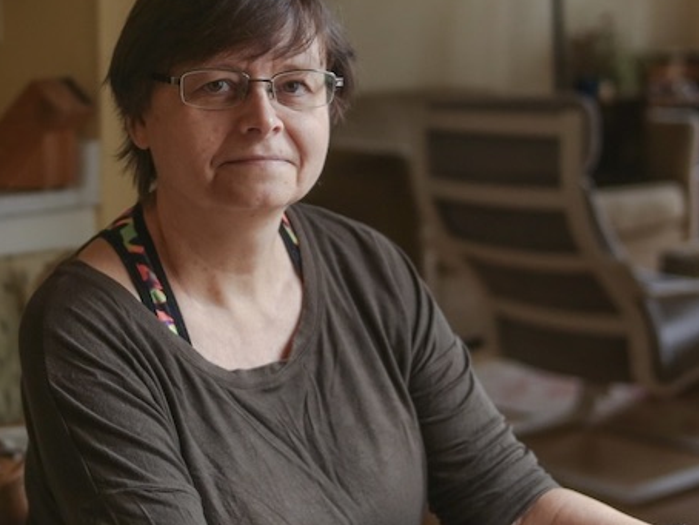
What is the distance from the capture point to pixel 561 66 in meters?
7.24

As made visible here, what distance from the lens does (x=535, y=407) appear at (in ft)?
15.2

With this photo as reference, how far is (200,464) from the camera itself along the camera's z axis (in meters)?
1.33

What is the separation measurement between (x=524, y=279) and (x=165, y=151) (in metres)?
2.61

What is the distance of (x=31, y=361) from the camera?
1318 mm

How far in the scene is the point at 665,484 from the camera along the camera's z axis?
3.79 metres

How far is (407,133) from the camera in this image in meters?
5.89

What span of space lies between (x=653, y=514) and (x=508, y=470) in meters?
2.33

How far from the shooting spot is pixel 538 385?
4.93m

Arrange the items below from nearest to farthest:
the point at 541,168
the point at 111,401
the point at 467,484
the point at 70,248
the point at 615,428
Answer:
the point at 111,401 → the point at 467,484 → the point at 70,248 → the point at 541,168 → the point at 615,428

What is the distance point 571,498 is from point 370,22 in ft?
16.0

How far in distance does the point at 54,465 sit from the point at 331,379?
0.29 metres

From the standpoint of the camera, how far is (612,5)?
7.68 m

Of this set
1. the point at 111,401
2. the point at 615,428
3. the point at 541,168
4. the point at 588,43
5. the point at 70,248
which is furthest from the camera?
the point at 588,43

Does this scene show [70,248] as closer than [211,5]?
No

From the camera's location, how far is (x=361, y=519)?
4.69 ft

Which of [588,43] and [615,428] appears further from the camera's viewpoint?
[588,43]

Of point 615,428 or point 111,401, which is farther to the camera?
point 615,428

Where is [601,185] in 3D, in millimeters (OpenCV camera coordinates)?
(1062, -327, 6613)

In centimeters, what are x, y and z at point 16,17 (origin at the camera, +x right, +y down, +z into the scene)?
(-58, -43, 268)

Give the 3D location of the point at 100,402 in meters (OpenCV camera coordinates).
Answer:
(-0.21, 0.12, 1.28)

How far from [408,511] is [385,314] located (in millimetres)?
191

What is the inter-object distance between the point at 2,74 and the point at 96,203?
12.6 inches
